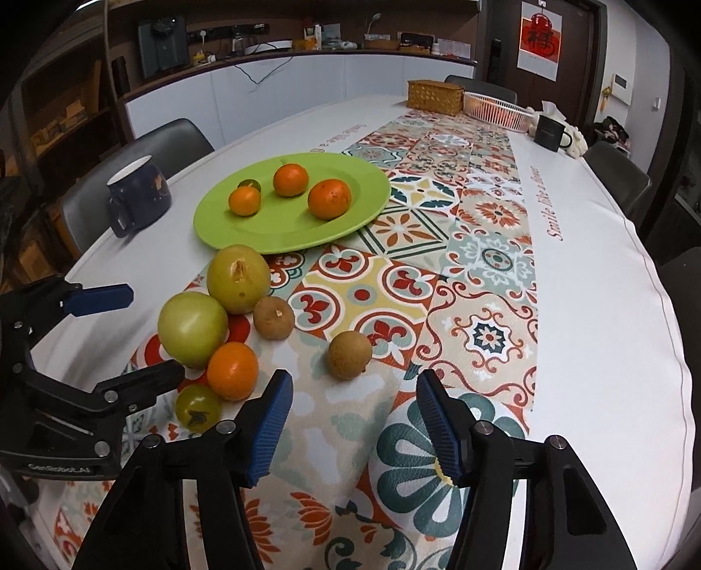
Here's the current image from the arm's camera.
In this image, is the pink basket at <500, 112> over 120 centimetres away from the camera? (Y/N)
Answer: N.
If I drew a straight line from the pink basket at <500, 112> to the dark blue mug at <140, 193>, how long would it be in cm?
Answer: 90.9
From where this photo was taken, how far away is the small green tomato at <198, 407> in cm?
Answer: 12.5
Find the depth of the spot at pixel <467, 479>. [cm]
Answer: 6.1
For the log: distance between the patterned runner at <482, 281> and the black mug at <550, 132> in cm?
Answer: 71.6
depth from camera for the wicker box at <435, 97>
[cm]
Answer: 62.0
